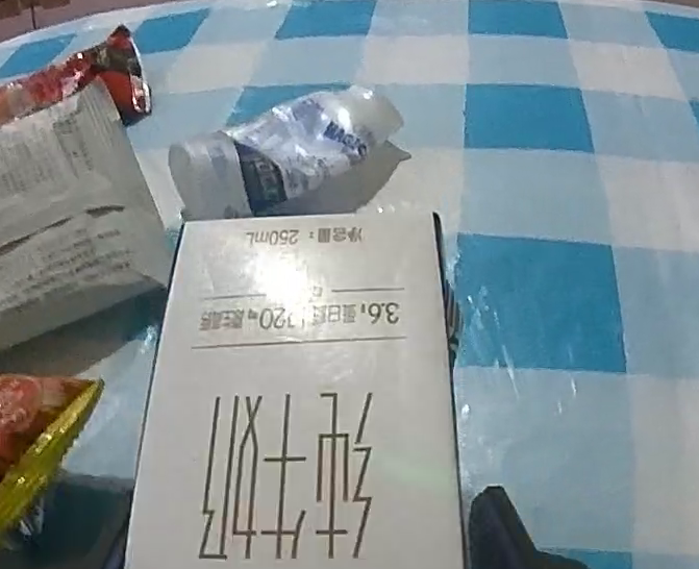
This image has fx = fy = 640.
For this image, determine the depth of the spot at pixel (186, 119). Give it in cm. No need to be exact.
31 centimetres from the camera.

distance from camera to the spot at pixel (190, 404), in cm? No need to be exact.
I'd estimate 11 centimetres.

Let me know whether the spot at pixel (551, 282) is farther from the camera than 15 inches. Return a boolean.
False

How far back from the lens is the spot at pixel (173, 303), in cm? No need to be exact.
12 centimetres, roughly.

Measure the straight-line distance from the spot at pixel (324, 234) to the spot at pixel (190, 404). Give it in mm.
Around 43 millimetres.

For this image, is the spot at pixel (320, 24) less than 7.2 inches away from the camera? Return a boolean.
False

